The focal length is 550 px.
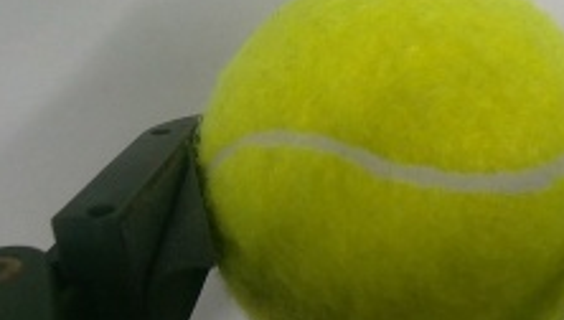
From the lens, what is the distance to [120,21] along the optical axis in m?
0.141

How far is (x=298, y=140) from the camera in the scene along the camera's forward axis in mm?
61

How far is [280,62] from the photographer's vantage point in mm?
66

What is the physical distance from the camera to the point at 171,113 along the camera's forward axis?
0.477 feet

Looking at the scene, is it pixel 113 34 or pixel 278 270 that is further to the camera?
pixel 113 34

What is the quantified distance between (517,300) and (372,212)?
0.020 metres

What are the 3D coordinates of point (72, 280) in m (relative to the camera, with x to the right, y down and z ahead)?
(-0.023, 0.014, 0.065)

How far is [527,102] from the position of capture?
57mm

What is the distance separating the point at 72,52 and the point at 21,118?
20mm

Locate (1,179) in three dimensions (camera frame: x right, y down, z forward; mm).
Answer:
(-67, 5, 146)

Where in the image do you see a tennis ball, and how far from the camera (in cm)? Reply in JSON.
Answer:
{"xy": [410, 176], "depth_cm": 5.6}

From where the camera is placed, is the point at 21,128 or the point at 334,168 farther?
the point at 21,128

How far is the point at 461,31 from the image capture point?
0.061m

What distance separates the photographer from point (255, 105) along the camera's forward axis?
0.216 feet

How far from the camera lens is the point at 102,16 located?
5.52 inches

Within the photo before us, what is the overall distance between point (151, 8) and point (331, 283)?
0.330 ft
